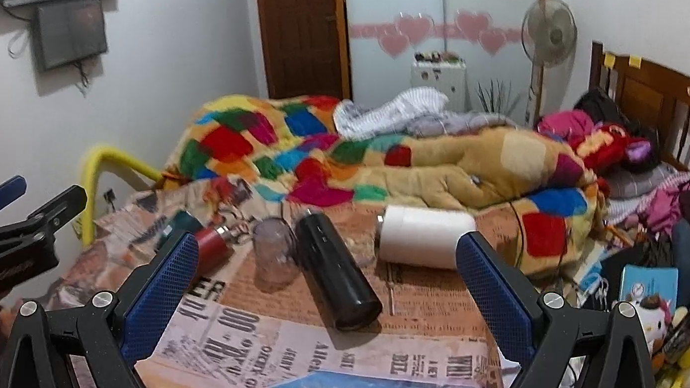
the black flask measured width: 5.9 cm.
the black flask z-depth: 39.1 cm.
